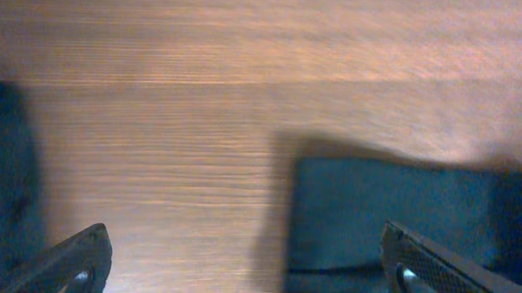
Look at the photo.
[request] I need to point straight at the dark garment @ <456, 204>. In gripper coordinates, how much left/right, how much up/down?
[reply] Go 177 mm right and 80 mm down.
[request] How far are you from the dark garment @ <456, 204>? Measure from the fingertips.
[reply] It measures 226 mm.
